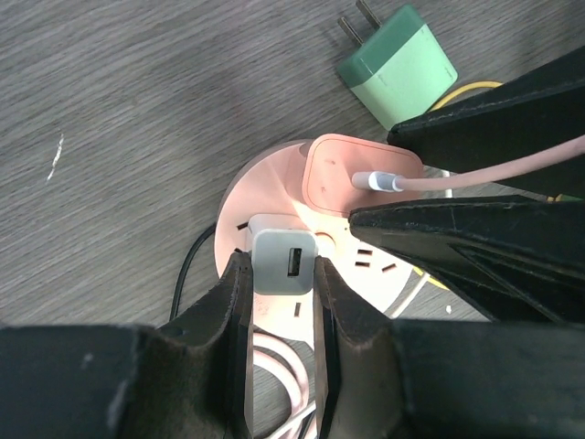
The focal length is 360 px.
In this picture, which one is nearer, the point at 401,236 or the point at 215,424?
the point at 215,424

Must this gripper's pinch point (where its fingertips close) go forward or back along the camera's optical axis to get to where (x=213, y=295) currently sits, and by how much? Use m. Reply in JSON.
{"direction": "back", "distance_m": 0.050}

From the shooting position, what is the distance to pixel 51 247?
0.594 ft

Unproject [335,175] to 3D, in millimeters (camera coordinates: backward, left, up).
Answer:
(-120, -14, 16)

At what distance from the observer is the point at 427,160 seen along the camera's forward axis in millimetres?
129

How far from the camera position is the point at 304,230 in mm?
139

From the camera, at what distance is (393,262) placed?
18.1 centimetres

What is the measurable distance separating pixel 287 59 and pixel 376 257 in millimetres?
110

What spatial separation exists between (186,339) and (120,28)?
0.540 feet

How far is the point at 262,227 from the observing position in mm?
138

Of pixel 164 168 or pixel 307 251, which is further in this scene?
pixel 164 168

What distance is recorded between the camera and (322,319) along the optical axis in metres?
0.094

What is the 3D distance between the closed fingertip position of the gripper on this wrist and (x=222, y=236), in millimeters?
33

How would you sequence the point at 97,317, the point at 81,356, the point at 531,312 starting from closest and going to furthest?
the point at 81,356
the point at 531,312
the point at 97,317

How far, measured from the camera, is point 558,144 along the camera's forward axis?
97 mm

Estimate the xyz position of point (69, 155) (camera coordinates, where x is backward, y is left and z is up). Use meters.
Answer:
(-0.175, 0.110, 0.033)

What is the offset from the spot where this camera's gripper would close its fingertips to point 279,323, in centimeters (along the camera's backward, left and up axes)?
(-3.1, 0.4, -3.3)

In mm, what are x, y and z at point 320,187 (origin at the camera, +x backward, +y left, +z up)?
(-120, -9, 12)

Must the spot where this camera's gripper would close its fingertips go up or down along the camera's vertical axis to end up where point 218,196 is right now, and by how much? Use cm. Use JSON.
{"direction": "up", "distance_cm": 3.2}

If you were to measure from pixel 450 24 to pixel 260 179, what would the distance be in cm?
14.0

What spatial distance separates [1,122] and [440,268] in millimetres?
201

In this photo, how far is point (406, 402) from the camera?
0.037 m

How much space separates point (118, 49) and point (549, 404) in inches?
7.89

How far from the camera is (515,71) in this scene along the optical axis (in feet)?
0.680

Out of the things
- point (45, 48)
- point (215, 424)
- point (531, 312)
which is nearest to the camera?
point (215, 424)

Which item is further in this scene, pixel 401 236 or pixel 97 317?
pixel 97 317

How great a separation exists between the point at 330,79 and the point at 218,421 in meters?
0.169
